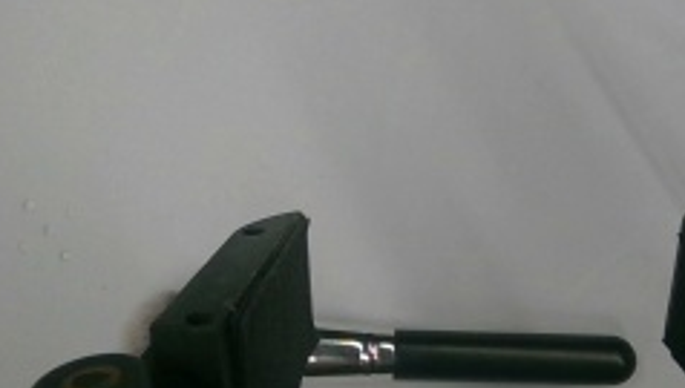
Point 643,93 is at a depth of 22.1 centimeters.
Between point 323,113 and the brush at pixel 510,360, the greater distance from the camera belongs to point 323,113.
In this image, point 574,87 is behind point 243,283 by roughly 14.2 centimeters.
